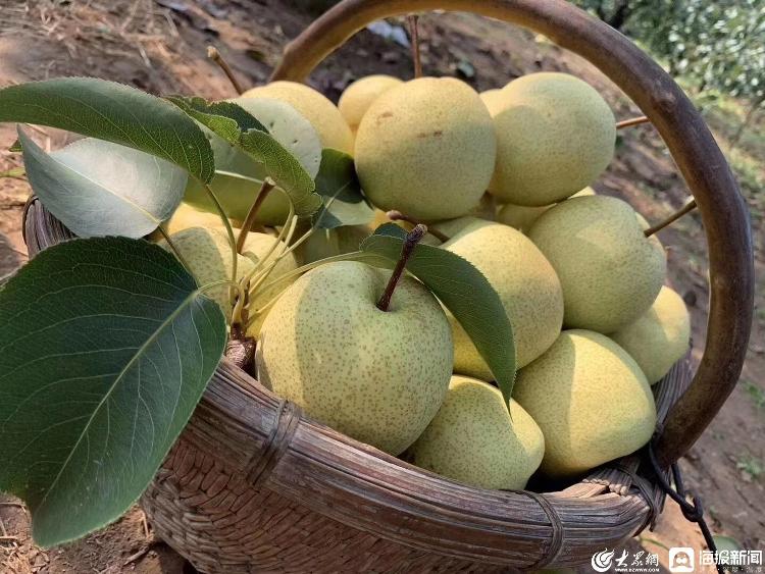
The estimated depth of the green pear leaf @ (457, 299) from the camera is 38.9 centimeters.
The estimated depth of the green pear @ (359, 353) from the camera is 36.9 centimeters.
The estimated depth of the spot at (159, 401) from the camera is 31.8 centimeters.
